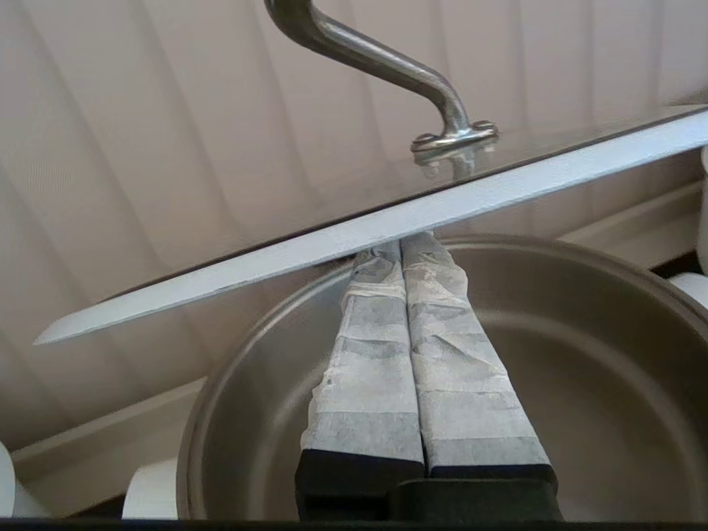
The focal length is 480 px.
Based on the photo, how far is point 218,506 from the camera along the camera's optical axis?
27.7cm

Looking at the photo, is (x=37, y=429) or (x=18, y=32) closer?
(x=18, y=32)

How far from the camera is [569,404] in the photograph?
0.346 meters

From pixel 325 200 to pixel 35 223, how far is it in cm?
23.3

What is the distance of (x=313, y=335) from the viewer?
1.279ft

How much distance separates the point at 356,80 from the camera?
38.9cm

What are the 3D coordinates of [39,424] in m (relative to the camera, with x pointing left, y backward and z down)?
(0.303, -0.458, 0.153)

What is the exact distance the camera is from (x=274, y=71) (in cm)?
37.1

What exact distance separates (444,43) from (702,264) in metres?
0.307

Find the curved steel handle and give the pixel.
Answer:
[373,62]

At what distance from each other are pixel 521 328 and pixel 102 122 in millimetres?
361

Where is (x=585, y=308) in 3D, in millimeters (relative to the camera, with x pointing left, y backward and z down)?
(-170, -348, 32)

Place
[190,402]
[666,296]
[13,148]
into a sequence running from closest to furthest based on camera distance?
[666,296], [13,148], [190,402]

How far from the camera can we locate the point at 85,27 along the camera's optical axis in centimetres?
32.7

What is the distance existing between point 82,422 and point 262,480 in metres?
0.248

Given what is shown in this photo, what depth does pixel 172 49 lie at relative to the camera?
0.346 metres

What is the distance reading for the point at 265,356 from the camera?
36.2 centimetres

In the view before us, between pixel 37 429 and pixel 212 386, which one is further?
pixel 37 429
